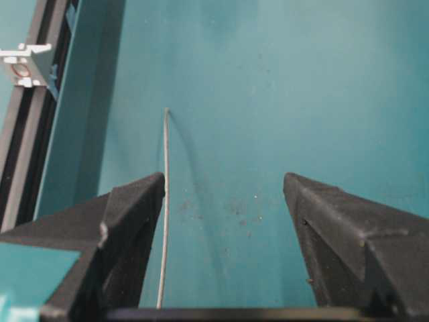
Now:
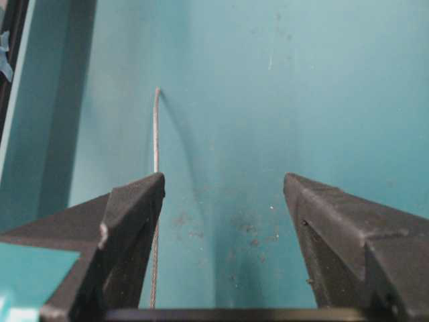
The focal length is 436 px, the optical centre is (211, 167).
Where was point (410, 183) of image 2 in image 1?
[364, 178]
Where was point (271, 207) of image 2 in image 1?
[255, 196]
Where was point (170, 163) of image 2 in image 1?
[176, 164]
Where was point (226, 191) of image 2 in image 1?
[220, 185]
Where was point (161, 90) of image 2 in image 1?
[169, 110]
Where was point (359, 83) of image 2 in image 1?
[323, 104]
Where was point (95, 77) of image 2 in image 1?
[118, 101]
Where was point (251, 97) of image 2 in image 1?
[239, 115]
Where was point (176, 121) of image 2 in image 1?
[181, 132]
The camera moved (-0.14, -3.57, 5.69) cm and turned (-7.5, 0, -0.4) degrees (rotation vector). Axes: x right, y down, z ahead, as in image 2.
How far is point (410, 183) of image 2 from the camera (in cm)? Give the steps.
Same point in image 1: (364, 178)
Lens distortion: small
Without the rotation = (364, 178) rotated by (7.5, 0, 0.4) degrees = (365, 122)
Shift in y = 122 - 183 = -61 px
Pixels from centre = 122 - 167 = -45 px
Depth = (focal length * move down - pixels from centre * move ahead) / shift = (436 * (-3.57) - (-45) * 5.69) / (-61) = (-1556.52 - (-256.05)) / (-61) = -1300.47 / (-61) = 21.3 cm
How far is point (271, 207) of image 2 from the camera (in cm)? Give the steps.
Same point in image 1: (255, 196)
Lens distortion: small
Without the rotation = (255, 196) rotated by (7.5, 0, 0.4) degrees = (255, 139)
Shift in y = 139 - 207 = -68 px
Pixels from centre = 139 - 167 = -28 px
Depth = (focal length * move down - pixels from centre * move ahead) / shift = (436 * (-3.57) - (-28) * 5.69) / (-68) = (-1556.52 - (-159.32)) / (-68) = -1397.2 / (-68) = 20.5 cm
